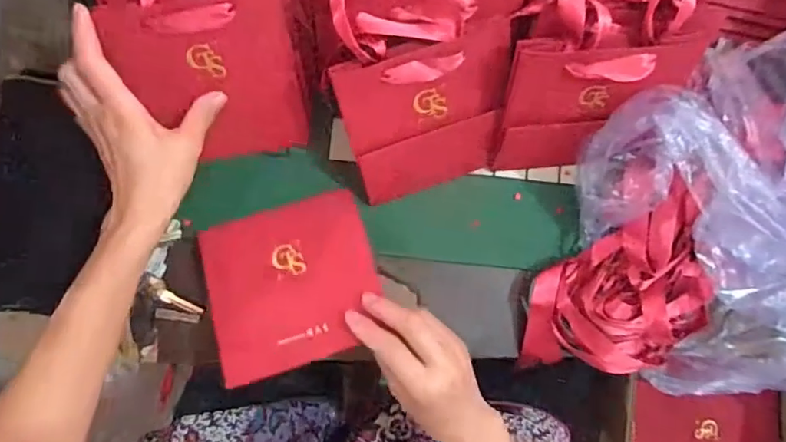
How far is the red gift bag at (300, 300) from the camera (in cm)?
45.0
